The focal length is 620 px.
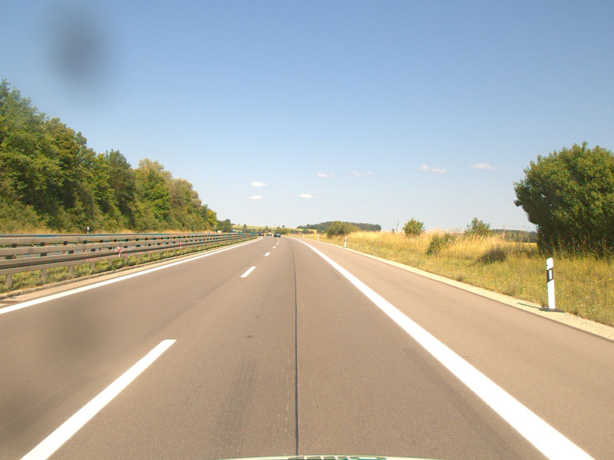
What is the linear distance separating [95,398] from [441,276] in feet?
57.2

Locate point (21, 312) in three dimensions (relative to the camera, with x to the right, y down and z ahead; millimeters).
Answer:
(-5121, 1414, 11099)

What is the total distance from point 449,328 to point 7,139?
56.3 metres

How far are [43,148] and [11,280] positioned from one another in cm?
5107

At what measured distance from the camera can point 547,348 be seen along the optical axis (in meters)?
8.45

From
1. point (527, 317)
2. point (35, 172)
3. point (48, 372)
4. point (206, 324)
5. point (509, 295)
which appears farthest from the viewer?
point (35, 172)

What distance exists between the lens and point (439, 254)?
33.6 meters

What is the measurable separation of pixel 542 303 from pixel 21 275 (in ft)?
42.9

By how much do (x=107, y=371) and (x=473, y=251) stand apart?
2336cm

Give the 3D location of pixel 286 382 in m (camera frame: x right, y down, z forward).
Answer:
(-0.21, 1.45, 6.18)

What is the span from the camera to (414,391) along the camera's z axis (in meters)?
5.97

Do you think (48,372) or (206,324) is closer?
(48,372)

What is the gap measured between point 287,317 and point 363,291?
5.24 meters

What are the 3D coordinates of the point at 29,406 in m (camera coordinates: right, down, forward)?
(-2.41, 1.46, 5.38)

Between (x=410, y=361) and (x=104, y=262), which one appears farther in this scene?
(x=104, y=262)

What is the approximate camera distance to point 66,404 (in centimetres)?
535

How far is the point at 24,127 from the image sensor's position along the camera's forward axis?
5870 cm

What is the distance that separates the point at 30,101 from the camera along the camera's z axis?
202 ft

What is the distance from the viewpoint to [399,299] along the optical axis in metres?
14.2

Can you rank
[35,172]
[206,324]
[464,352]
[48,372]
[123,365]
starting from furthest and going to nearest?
1. [35,172]
2. [206,324]
3. [464,352]
4. [123,365]
5. [48,372]

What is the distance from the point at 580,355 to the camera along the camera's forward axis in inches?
311

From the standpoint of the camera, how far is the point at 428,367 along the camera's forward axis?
7.07 metres

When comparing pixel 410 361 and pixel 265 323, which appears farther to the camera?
pixel 265 323
